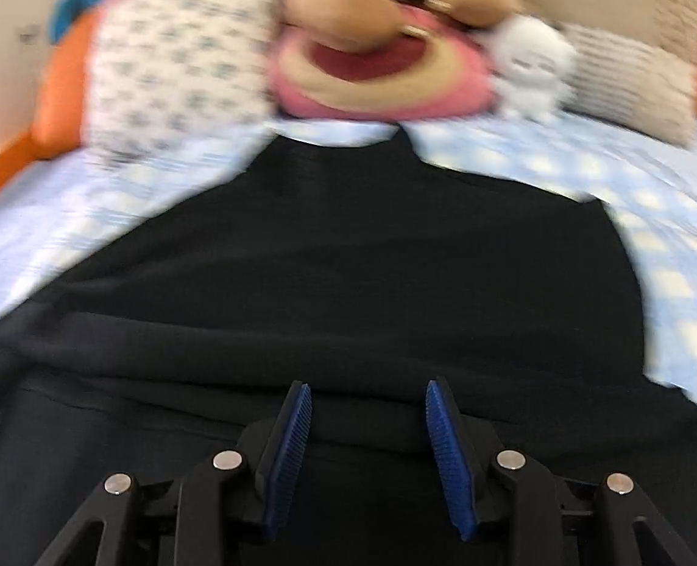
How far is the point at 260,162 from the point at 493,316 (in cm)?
29.6

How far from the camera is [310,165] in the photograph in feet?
1.12

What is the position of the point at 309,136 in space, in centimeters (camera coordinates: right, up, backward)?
(-5.3, 19.4, -46.5)

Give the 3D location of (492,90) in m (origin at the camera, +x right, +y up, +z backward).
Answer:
(0.207, 0.285, -0.468)

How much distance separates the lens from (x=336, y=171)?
0.34 meters

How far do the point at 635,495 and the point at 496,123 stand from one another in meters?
0.53

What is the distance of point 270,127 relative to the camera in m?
0.48

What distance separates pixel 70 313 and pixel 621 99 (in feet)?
2.40

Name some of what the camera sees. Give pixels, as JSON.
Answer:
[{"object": "hem", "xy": [364, 412]}]

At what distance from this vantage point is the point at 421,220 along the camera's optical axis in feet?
0.89

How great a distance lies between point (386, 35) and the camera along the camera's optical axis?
15.96 inches

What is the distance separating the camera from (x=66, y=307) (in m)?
0.22

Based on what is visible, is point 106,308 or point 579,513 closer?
point 579,513

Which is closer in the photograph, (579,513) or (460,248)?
(579,513)

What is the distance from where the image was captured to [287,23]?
21.47 inches

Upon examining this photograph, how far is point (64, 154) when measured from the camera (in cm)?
77.3

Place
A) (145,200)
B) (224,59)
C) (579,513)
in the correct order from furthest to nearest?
(224,59)
(145,200)
(579,513)

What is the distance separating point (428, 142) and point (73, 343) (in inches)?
15.45
